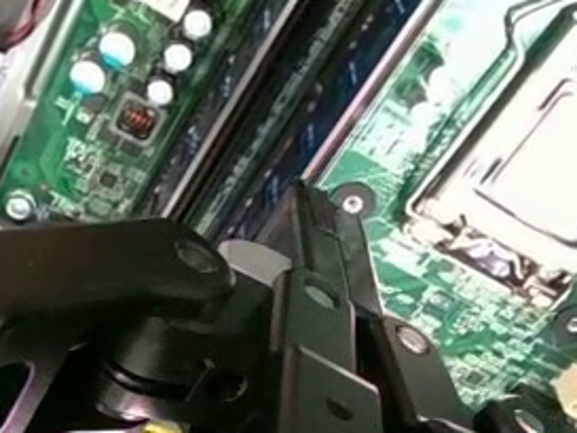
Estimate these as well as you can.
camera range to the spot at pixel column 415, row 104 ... 205 mm
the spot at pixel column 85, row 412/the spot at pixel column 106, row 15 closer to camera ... the spot at pixel column 85, row 412
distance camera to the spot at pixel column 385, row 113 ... 206 mm
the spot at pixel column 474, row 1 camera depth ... 193 mm
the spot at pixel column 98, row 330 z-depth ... 101 mm
